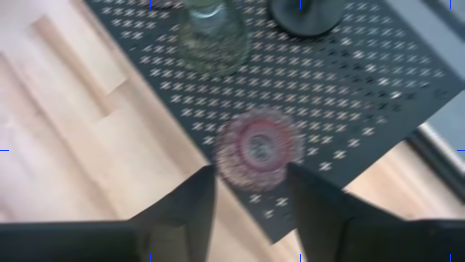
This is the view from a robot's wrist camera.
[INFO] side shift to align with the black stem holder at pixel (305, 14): right by 5 cm
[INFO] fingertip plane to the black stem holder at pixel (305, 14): 13 cm
